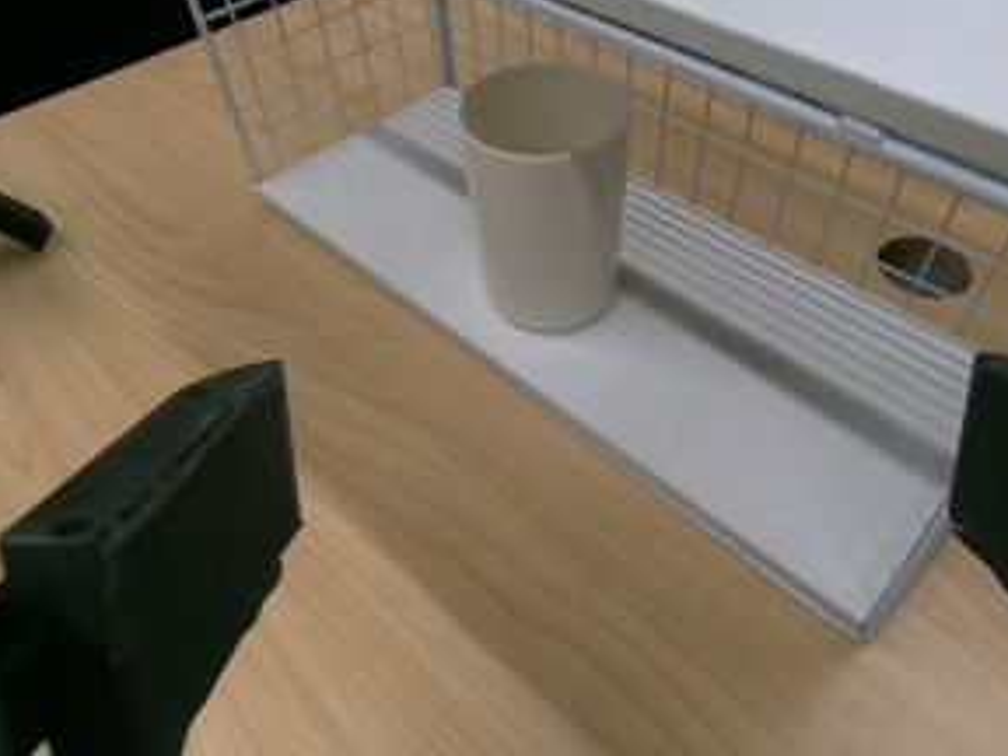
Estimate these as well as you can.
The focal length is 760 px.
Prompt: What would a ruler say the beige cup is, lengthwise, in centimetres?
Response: Around 11.7 cm long.

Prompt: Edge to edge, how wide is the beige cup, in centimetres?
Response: Around 6.3 cm across.

